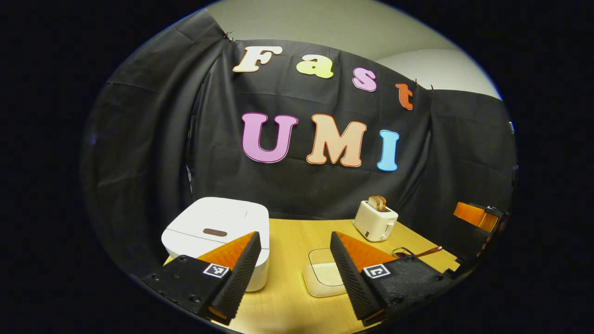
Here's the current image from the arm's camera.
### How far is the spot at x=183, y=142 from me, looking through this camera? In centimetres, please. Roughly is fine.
56

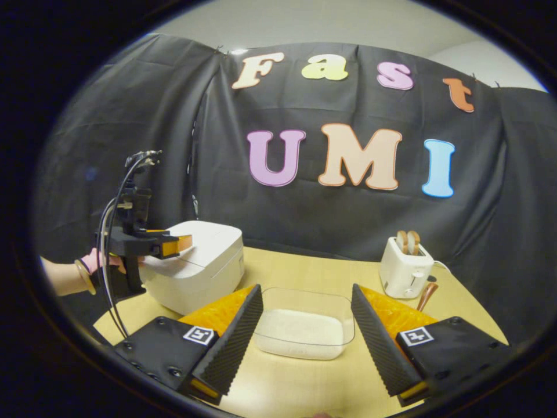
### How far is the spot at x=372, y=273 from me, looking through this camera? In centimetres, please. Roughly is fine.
60

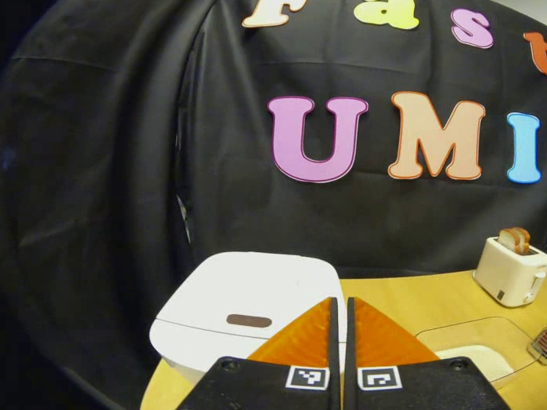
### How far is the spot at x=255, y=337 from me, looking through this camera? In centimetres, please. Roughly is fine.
23

